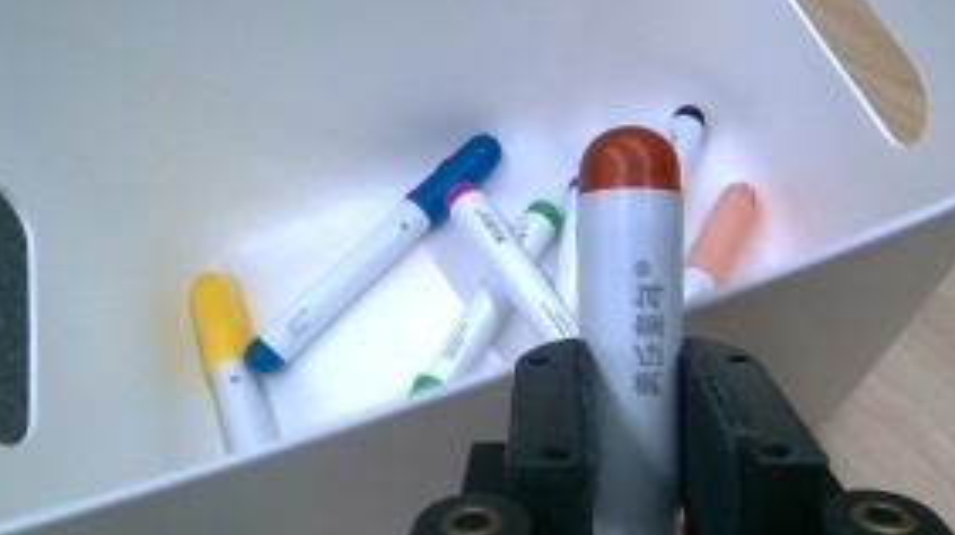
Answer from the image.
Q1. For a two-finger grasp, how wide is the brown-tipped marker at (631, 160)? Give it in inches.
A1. 0.5 in

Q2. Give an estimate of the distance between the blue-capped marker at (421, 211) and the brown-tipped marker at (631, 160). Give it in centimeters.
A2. 20.7 cm

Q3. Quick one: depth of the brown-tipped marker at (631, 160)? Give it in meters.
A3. 0.103 m

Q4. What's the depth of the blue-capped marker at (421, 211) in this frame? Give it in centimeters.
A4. 29.7 cm

